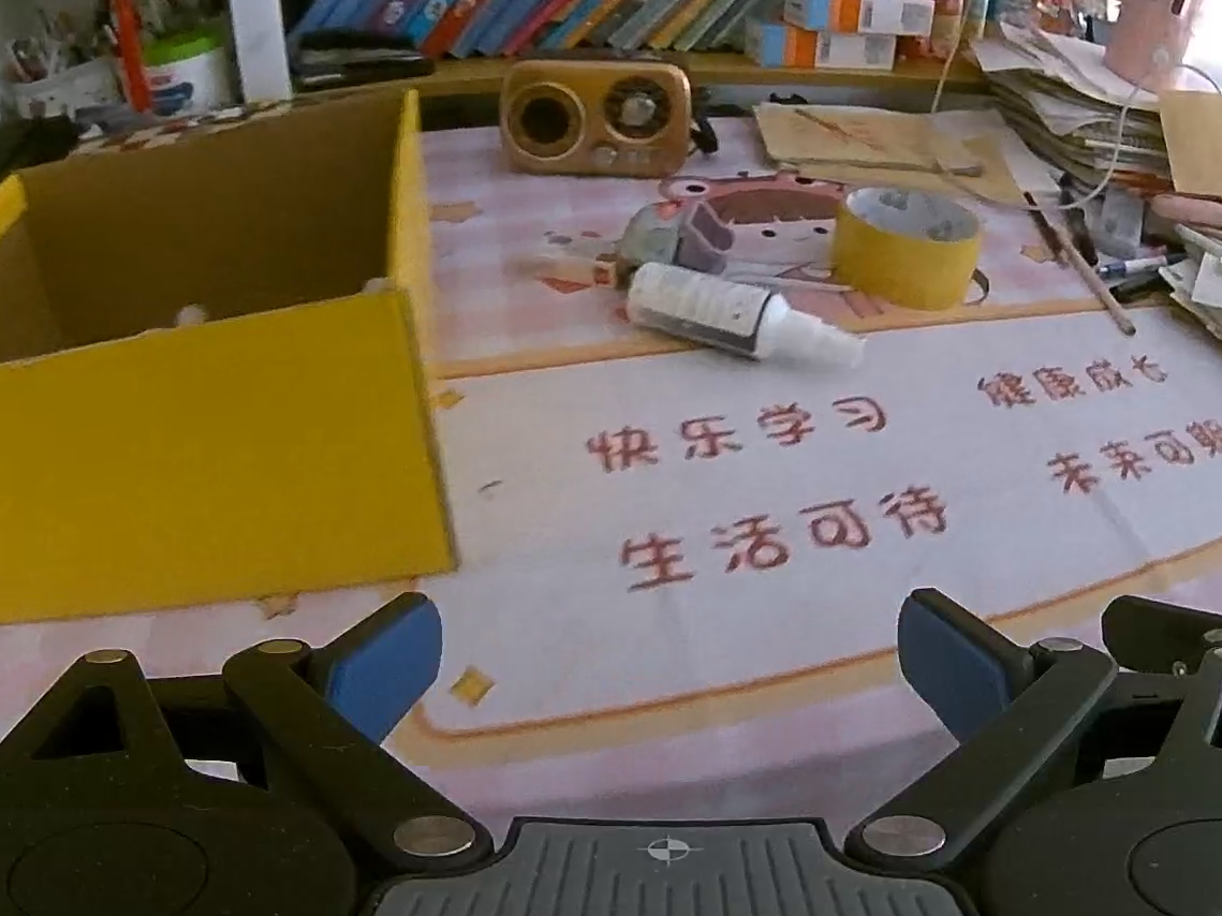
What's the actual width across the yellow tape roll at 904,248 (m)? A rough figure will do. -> 0.09 m.
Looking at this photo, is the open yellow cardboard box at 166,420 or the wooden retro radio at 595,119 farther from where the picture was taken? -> The wooden retro radio.
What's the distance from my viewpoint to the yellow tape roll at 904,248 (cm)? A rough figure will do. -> 42 cm.
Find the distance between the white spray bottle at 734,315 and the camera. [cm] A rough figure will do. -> 38 cm.
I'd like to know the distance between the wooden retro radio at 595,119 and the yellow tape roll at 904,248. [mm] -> 242 mm.
